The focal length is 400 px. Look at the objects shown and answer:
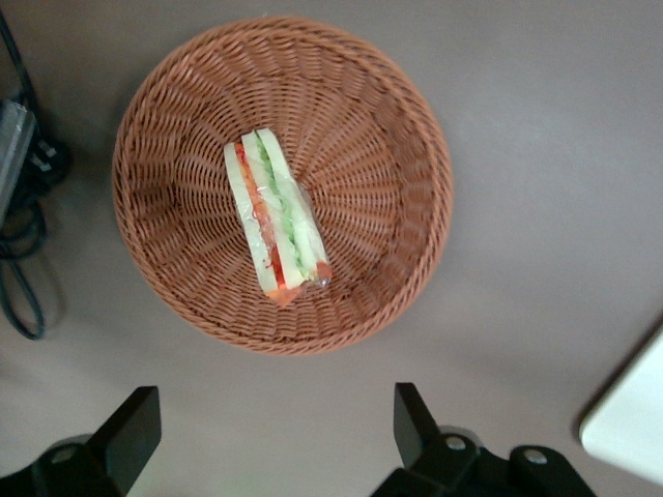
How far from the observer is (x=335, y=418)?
48.7cm

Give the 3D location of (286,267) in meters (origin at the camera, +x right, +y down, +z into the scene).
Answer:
(-0.035, 0.010, 0.297)

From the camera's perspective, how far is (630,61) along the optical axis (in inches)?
13.80

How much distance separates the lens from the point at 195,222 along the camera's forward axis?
39.8 centimetres

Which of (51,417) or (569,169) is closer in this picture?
(569,169)

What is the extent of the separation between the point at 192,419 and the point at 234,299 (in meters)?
0.192

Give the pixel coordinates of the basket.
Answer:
[414,155]

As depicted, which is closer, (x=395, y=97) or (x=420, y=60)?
(x=395, y=97)

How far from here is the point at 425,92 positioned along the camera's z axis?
0.363 meters

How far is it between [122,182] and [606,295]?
1.605 feet

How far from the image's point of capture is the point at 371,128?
1.200ft

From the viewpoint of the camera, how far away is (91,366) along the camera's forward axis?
18.59 inches

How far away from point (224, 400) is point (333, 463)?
0.162 metres

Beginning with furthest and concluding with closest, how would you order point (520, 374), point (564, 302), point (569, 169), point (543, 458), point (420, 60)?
point (520, 374) → point (564, 302) → point (569, 169) → point (420, 60) → point (543, 458)

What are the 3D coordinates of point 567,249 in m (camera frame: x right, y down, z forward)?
(0.238, -0.005, 0.408)

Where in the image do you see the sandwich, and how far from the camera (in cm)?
(275, 217), 31.4 cm

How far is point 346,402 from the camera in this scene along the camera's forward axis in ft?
1.569

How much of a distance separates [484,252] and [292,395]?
0.273 m

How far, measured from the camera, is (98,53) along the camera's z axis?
1.184ft
